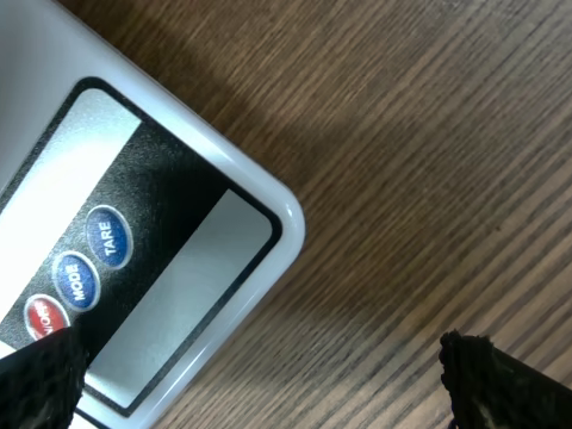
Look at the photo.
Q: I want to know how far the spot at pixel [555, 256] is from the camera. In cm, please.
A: 10.7 cm
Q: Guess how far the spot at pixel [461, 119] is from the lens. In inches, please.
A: 4.0 in
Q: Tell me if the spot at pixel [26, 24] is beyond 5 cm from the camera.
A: Yes
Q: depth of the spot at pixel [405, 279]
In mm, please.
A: 109 mm
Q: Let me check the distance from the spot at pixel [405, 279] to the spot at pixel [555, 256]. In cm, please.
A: 4.1 cm
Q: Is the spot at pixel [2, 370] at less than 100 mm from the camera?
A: Yes
